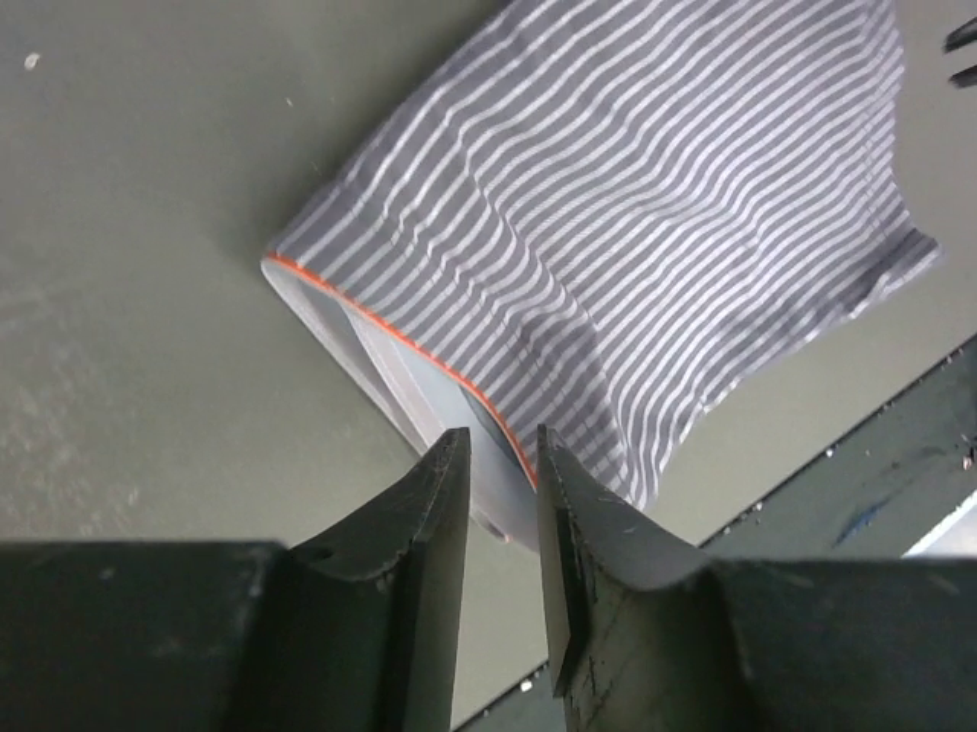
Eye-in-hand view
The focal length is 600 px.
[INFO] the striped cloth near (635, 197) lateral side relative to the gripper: right
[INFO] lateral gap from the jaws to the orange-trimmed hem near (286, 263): left by 6 centimetres
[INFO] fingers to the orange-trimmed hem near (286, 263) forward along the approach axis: 6 centimetres
